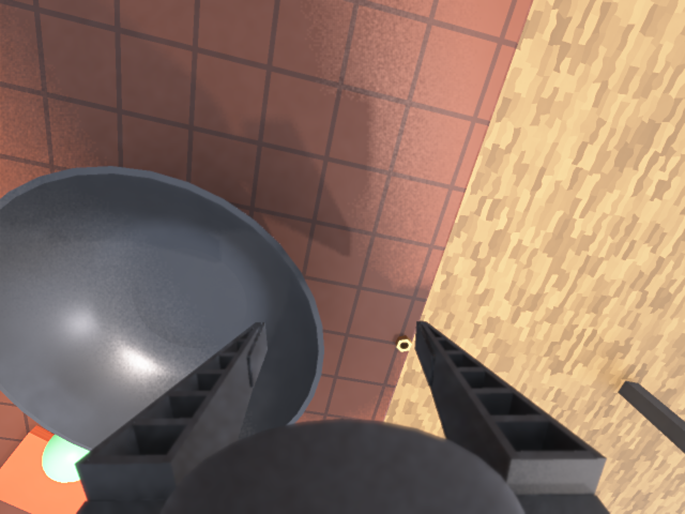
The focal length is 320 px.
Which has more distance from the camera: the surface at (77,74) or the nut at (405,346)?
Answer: The nut at (405,346) sits farther back.
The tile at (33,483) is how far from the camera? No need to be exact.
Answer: The camera is 27 cm from the tile at (33,483).
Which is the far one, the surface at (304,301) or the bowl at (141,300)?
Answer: The bowl at (141,300), by depth.
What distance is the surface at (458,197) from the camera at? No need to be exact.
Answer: About 19 cm from the camera.
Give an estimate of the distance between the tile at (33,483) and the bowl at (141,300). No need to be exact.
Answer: That's roughly 21 cm.
